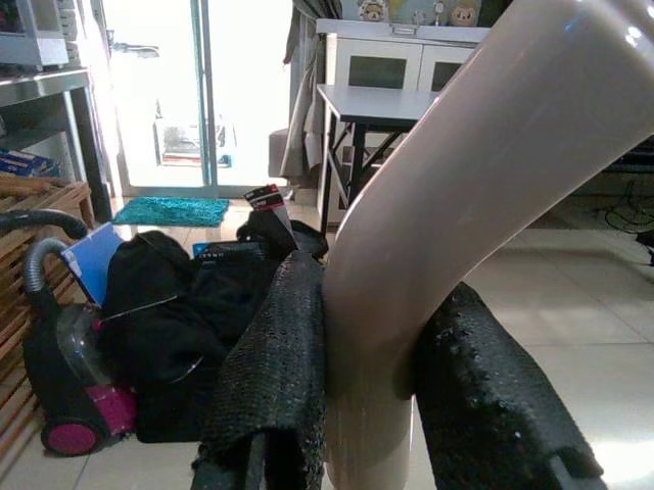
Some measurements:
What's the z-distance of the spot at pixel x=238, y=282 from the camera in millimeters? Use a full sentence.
In this image, the depth of the spot at pixel x=238, y=282 is roughly 997 millimetres.
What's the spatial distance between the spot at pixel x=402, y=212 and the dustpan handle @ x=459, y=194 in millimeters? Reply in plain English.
Straight-line distance, the spot at pixel x=402, y=212 to the dustpan handle @ x=459, y=194: 8 millimetres.
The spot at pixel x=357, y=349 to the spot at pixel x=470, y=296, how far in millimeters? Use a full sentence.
From the spot at pixel x=357, y=349 to the spot at pixel x=470, y=296 it is 22 millimetres.
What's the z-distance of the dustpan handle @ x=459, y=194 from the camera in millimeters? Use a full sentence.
The dustpan handle @ x=459, y=194 lies at roughly 59 millimetres from the camera.
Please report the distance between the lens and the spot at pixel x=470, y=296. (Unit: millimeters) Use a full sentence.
The scene depth at the spot at pixel x=470, y=296 is 74 millimetres.
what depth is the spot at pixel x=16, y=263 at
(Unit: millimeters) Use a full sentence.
From where the picture was taken, the spot at pixel x=16, y=263 is about 800 millimetres away.
